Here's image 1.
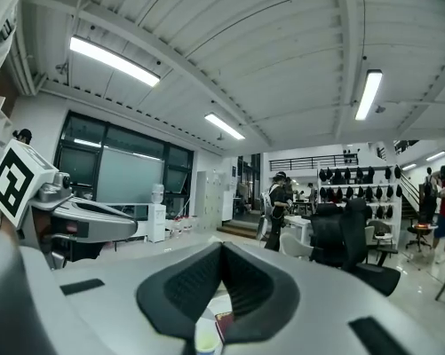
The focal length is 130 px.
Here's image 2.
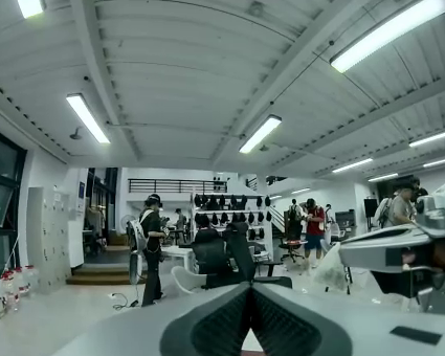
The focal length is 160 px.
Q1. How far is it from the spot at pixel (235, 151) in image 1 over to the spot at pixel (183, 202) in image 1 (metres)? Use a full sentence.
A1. The distance separating the spot at pixel (235, 151) in image 1 and the spot at pixel (183, 202) in image 1 is roughly 2.56 m.

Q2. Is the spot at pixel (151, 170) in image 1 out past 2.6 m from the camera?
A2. yes

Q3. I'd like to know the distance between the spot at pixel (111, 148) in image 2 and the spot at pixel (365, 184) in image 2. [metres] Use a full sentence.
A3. A string stretched from the spot at pixel (111, 148) in image 2 to the spot at pixel (365, 184) in image 2 would measure 7.32 m.

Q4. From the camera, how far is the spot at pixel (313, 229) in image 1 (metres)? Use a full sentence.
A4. The spot at pixel (313, 229) in image 1 appears at a camera distance of 1.68 m.

